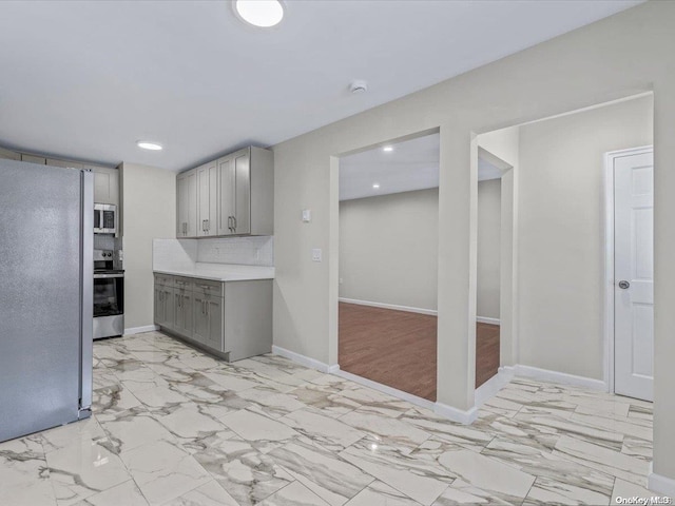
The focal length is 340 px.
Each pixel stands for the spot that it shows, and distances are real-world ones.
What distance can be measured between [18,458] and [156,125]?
2.88 meters

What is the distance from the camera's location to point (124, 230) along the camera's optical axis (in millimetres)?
4781

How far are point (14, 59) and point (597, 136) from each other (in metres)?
4.56

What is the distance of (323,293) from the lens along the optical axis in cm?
349

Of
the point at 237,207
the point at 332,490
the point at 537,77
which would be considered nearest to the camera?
the point at 332,490

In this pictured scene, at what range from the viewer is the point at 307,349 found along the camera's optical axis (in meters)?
3.67

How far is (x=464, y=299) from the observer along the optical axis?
245 cm

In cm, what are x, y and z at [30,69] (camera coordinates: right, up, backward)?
(-214, 128, -237)

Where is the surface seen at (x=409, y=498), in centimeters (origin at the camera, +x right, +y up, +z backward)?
(36, -122, -169)

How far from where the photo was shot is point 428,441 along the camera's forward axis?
2207 millimetres

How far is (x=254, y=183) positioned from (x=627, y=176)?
3567 mm

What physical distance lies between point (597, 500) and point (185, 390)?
293 cm

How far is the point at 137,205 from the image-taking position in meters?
4.89

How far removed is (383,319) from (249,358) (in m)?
2.86

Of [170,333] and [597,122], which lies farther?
[170,333]

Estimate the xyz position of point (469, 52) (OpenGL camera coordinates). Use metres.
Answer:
(0.85, 1.29, -2.18)

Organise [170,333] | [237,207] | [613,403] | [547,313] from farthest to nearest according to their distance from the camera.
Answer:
[170,333] > [237,207] > [547,313] > [613,403]

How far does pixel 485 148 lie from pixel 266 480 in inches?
113

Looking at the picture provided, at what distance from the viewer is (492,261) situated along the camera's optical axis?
586cm

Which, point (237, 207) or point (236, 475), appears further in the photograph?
point (237, 207)

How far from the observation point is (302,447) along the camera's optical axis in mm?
2127

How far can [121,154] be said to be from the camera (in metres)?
4.41
